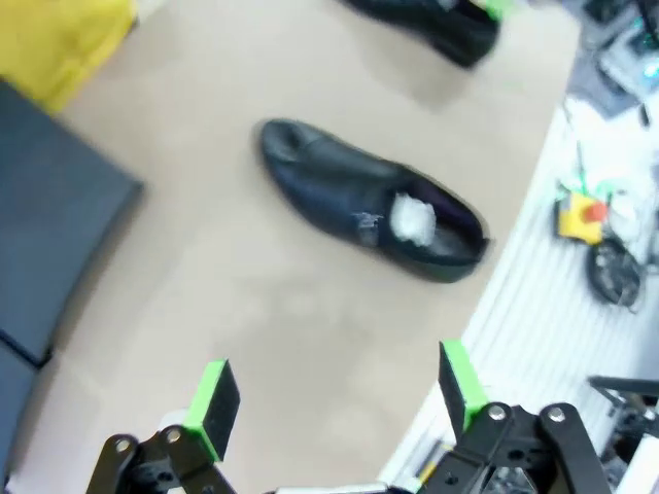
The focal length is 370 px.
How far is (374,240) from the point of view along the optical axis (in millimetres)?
359

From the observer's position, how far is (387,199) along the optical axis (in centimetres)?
34.4

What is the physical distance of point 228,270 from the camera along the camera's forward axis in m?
0.391

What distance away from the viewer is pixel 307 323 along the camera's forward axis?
1.294 ft

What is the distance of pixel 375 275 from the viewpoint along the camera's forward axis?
1.350 ft

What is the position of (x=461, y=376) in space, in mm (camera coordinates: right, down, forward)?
(42, 40, 112)

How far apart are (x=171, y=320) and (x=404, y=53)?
0.452 meters

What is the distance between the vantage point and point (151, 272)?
1.241 feet

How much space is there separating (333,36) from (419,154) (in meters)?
0.203

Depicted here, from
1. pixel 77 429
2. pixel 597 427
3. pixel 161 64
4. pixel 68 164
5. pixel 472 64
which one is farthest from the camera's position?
pixel 597 427

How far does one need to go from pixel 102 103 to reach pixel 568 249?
2.597 ft

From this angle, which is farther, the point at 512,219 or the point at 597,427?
the point at 597,427

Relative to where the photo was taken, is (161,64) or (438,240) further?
(161,64)

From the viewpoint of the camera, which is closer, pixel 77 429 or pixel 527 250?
pixel 77 429

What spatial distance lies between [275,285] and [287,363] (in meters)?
0.085

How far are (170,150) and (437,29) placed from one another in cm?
37.1

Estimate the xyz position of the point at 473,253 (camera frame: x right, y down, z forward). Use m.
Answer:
(0.137, 0.001, 0.343)

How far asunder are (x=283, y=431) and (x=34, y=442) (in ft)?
1.100

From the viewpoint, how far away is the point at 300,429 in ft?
1.237

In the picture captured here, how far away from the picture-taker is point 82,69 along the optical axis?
1.582 ft

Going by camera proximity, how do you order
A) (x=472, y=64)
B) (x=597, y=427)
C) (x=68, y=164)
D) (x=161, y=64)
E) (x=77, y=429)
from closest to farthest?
(x=68, y=164) < (x=77, y=429) < (x=161, y=64) < (x=472, y=64) < (x=597, y=427)

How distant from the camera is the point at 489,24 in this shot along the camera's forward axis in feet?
1.270

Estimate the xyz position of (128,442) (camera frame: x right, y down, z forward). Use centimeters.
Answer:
(-5.8, 5.4, 8.6)
